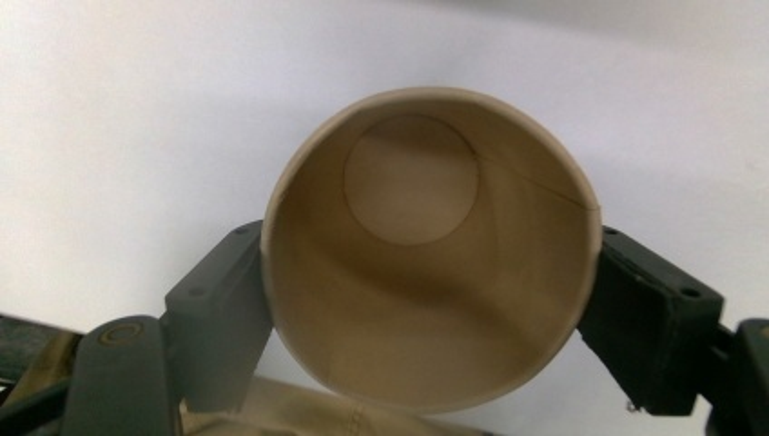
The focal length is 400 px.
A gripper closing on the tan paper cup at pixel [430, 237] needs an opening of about 0.062 m.
